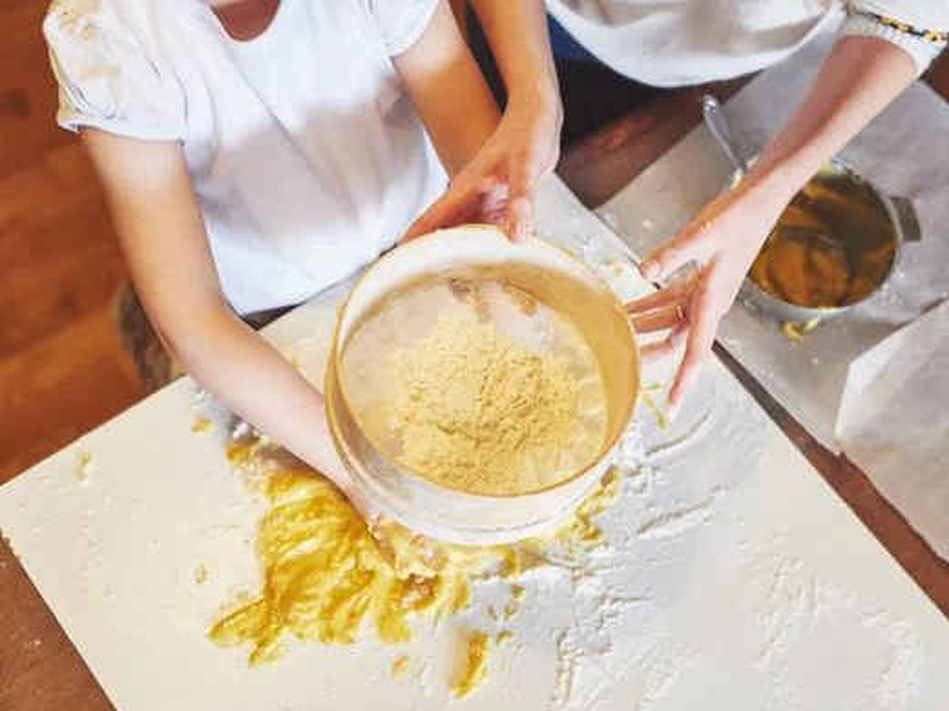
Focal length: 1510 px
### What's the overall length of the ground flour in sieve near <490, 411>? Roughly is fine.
15 centimetres

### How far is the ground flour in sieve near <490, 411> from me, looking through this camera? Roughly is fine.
103 centimetres

